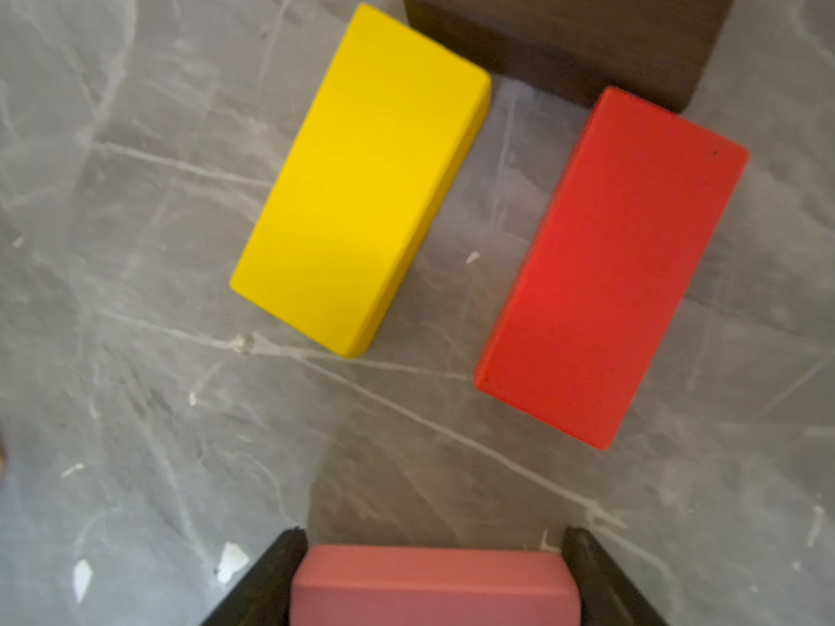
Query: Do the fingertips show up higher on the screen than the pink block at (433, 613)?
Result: Yes.
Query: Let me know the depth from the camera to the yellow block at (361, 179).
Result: 7.3 cm or so.
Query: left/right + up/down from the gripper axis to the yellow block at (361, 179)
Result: The gripper should go 1.2 cm left and 7.7 cm up.
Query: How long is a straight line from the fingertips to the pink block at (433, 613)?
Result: Something like 2.3 cm.
